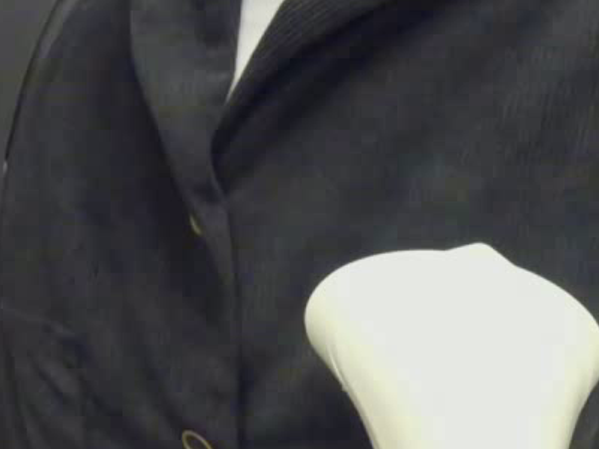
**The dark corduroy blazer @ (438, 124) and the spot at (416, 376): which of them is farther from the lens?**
The dark corduroy blazer @ (438, 124), it's more distant.

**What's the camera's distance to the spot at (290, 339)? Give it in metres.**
Roughly 0.191 m from the viewpoint.

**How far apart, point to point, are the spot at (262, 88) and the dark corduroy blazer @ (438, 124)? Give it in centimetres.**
approx 7.3 cm

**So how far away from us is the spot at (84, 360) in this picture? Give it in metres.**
Looks like 0.237 m.

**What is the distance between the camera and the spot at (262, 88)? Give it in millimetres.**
Maybe 192 mm.

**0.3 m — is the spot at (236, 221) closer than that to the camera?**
Yes.

